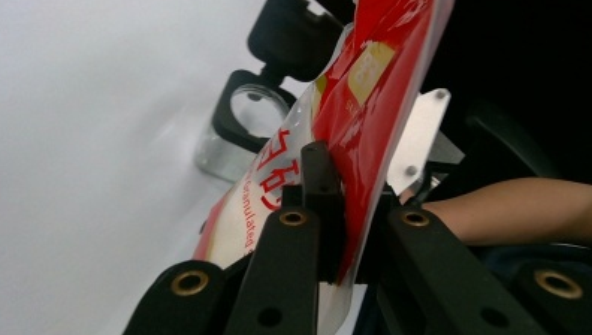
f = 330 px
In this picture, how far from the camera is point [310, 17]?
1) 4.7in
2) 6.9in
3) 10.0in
3
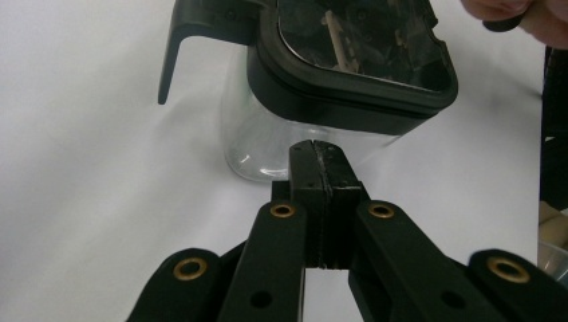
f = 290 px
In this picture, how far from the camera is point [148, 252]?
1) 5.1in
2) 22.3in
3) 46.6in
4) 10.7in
1
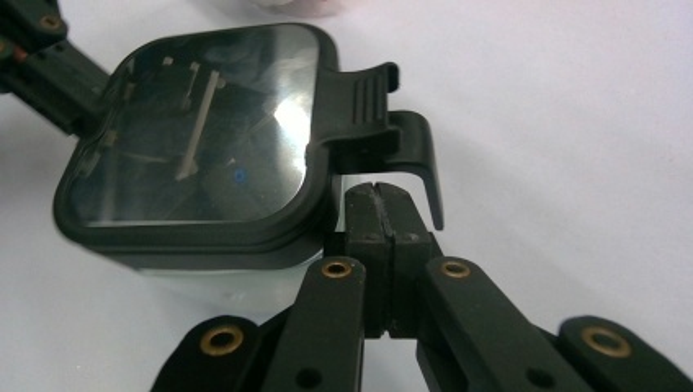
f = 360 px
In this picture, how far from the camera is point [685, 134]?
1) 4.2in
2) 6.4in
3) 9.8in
2
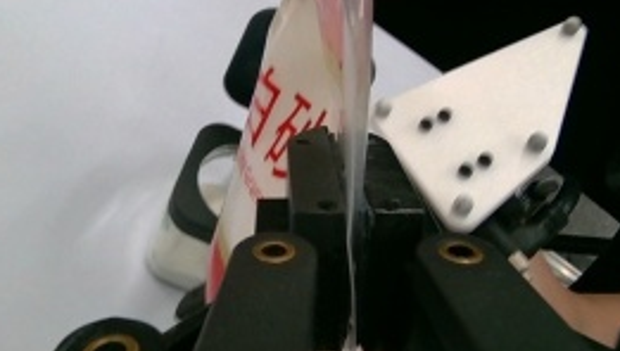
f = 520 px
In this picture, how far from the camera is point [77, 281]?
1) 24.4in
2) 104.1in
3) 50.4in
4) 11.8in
4
